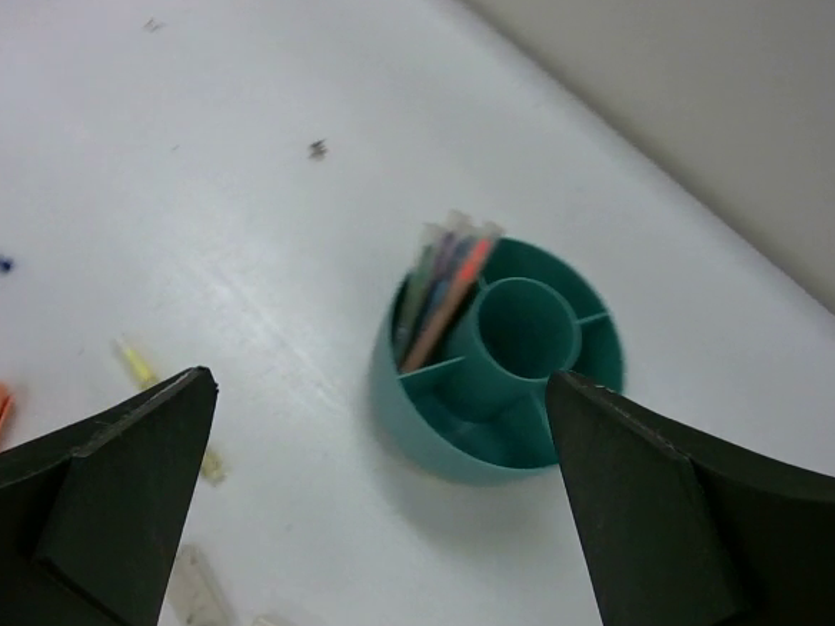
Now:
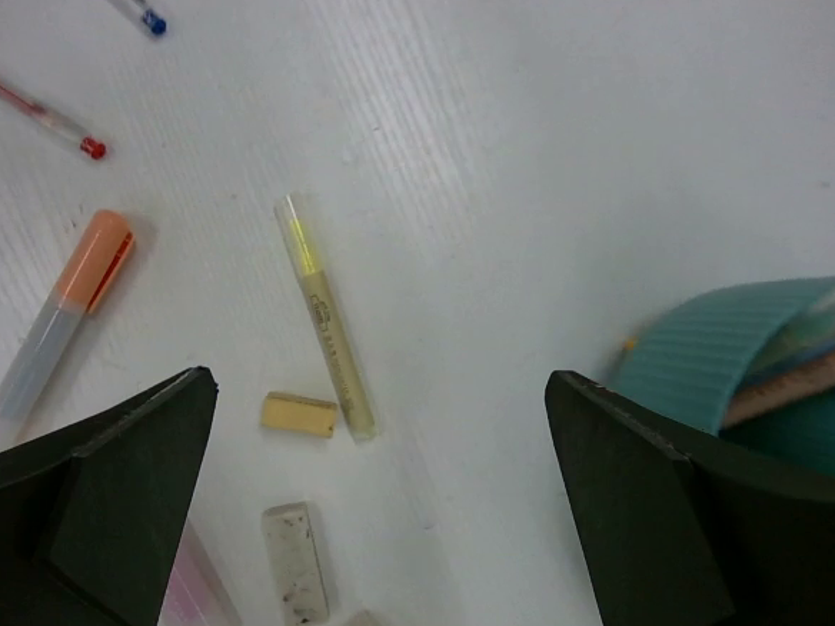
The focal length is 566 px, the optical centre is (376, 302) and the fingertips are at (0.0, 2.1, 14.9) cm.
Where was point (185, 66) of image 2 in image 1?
[31, 285]
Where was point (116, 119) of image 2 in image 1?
out of view
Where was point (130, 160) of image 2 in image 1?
[0, 350]
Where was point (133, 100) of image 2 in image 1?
out of view
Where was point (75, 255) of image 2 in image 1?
out of view
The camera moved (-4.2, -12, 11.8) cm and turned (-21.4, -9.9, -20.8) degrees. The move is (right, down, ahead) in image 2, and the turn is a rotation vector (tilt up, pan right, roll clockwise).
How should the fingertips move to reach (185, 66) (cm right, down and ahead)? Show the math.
Match in image 1: (31, 285)
Lens distortion: small
Without the rotation = (31, 285) rotated by (21.4, 9.9, 20.8) degrees = (187, -38)
Disparity in y = -38 - 66 = -104 px
Pixels from centre = -38 - 302 = -340 px
Depth = (focal length * move down - pixels from centre * move ahead) / disparity = (566 * (-12) - (-340) * 11.8) / (-104) = (-6792 - (-4012)) / (-104) = -2780 / (-104) = 26.7 cm
Right of the camera ≈ -9.1 cm
Down from the camera ≈ -11.3 cm
From the fingertips = (right, down, depth) - fingertips = (-9.1, -11.3, 26.7) - (0.0, 2.1, 14.9) = (-9.1, -13.4, 11.8) cm
If I closed now, would that point be between the fingertips? no
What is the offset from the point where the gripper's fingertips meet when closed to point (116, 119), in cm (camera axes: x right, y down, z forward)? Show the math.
Match in image 1: out of view, so can't triangulate
Depth by eye ≈ 25.5 cm
Right of the camera ≈ -11.9 cm
Down from the camera ≈ -8.3 cm
From the fingertips = (right, down, depth) - fingertips = (-11.9, -8.3, 25.5) - (0.0, 2.1, 14.9) = (-11.9, -10.4, 10.6) cm
If I closed now, would that point be between the fingertips? no
